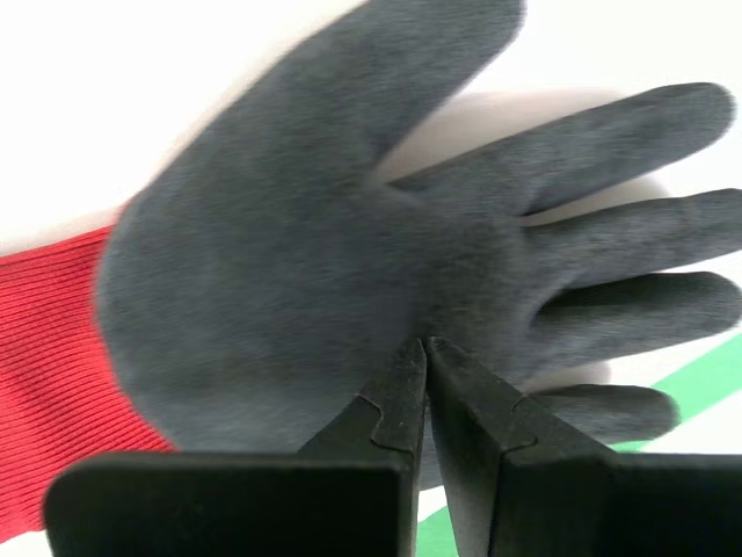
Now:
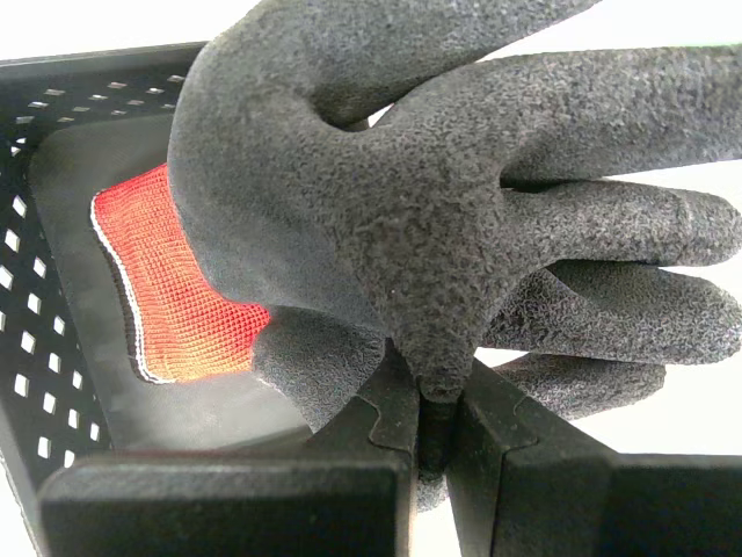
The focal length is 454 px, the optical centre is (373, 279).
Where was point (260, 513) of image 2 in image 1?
on the gripper
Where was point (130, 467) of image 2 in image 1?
on the gripper
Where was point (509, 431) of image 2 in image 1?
on the gripper
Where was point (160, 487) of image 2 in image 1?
on the gripper
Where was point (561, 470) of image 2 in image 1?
on the gripper
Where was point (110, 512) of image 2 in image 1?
on the gripper
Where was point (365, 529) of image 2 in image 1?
on the gripper
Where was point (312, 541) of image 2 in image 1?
on the gripper
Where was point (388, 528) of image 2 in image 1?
on the gripper
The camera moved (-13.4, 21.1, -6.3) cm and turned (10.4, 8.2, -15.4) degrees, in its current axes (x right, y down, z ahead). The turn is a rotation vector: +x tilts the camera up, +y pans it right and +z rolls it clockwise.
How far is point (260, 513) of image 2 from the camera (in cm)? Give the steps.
In image 1: it moves with the camera, so can't triangulate
Depth by eye ≈ 3.4 cm
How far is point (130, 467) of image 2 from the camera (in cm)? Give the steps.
In image 1: it moves with the camera, so can't triangulate
Depth by eye ≈ 3.3 cm
